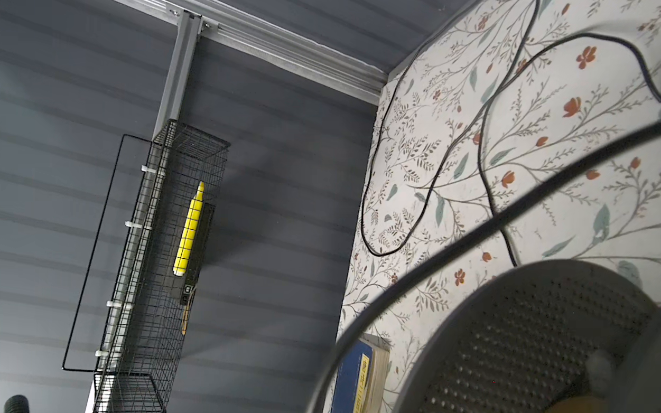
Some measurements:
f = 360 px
From the camera's viewpoint, the closer of pixel 148,306 and pixel 222,109 is pixel 148,306.
The camera sees pixel 118,125 at a depth of 59 centimetres.
The z-distance from the camera to pixel 240,412 is 61 centimetres.
From the look of it, pixel 64,204 is 54 centimetres from the camera.
Measured point to point, pixel 148,306 and pixel 222,109 are 35 centimetres apart.
